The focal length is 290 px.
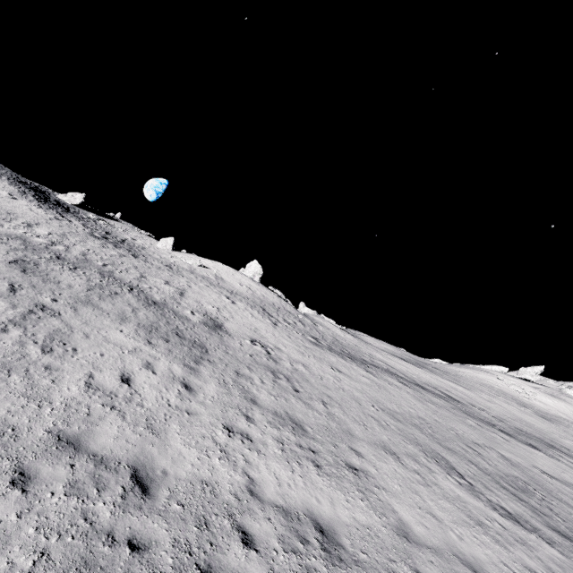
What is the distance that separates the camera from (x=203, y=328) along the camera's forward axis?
1689 centimetres

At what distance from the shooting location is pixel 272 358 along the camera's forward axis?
16.5 metres

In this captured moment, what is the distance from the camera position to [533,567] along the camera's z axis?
7984 millimetres

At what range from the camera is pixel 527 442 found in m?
21.8

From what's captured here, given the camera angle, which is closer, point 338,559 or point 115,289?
point 338,559

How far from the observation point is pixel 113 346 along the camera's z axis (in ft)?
35.1

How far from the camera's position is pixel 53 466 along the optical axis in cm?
539

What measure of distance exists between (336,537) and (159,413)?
17.7 ft

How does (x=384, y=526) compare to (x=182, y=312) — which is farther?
(x=182, y=312)

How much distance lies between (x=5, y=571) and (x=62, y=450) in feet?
7.70

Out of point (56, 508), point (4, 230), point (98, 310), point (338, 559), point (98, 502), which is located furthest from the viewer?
point (4, 230)

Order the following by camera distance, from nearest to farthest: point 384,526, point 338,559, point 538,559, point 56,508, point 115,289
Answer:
point 56,508 < point 338,559 < point 384,526 < point 538,559 < point 115,289

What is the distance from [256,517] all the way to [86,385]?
575 centimetres

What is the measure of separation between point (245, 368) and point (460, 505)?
30.8 feet

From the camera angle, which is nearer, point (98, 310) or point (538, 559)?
point (538, 559)

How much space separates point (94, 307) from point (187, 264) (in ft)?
83.3

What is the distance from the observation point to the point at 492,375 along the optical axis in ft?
184

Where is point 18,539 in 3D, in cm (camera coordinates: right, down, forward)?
(-380, 359, 406)

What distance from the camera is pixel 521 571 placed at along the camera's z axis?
7.63m

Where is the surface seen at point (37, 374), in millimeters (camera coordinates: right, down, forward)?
(-6677, 2361, 7672)

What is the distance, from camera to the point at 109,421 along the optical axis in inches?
279

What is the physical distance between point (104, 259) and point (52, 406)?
19300 millimetres

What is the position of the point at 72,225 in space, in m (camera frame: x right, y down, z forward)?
(-23.64, -6.79, 31.72)
